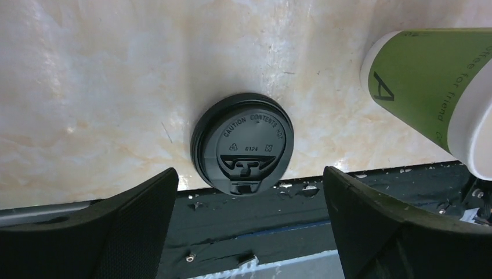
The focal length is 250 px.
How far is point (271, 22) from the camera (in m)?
0.18
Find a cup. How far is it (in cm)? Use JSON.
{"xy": [426, 71], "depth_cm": 15.4}
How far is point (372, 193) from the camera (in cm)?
10.0
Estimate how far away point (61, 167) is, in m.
0.19
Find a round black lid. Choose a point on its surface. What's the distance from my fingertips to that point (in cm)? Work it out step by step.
Where the fingertips would meet: at (250, 172), depth ≈ 14.9 cm
Round black lid: at (243, 133), depth ≈ 19.9 cm
Ahead = object depth - fingertip depth = 19.9 - 14.9 = 5.0 cm
Right of the fingertips ≈ -0.5 cm
Down from the fingertips ≈ -2.4 cm
Total distance = sqrt(ahead^2 + right^2 + down^2) = sqrt(5.0^2 + (-0.5)^2 + (-2.4)^2) = 5.6 cm
